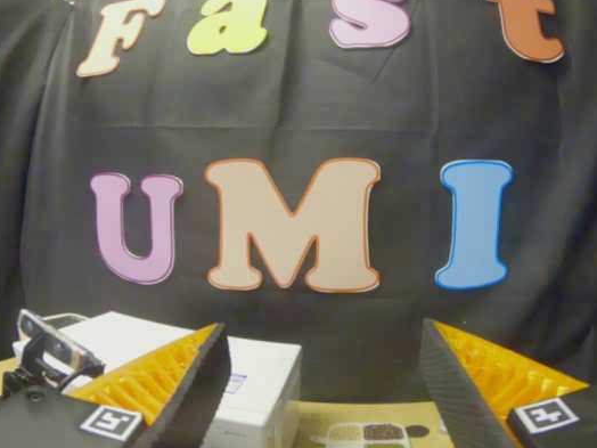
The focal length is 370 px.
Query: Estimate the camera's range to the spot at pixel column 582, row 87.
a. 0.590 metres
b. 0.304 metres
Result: a.
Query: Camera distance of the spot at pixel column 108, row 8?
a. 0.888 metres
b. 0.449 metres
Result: a.
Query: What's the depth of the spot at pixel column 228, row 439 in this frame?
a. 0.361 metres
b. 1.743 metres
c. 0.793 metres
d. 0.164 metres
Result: a.
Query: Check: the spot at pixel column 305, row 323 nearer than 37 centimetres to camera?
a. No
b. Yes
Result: a.
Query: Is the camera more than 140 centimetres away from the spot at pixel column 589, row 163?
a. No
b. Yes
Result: a.
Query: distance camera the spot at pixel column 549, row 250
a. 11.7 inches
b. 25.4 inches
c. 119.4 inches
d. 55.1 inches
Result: b.
